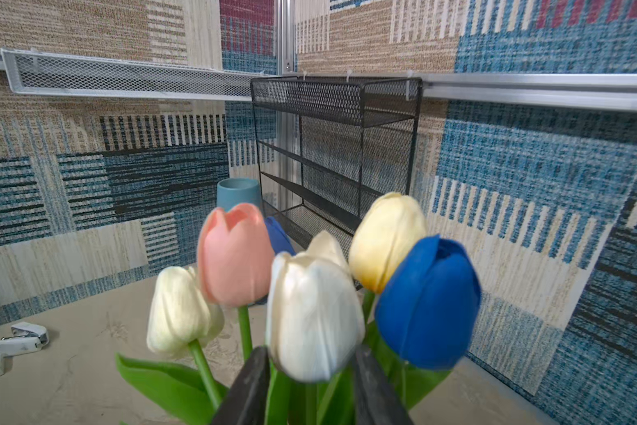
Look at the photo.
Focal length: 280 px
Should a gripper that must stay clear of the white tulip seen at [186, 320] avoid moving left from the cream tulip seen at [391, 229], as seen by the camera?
yes
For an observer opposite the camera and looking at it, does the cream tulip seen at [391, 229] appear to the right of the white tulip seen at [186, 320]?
no
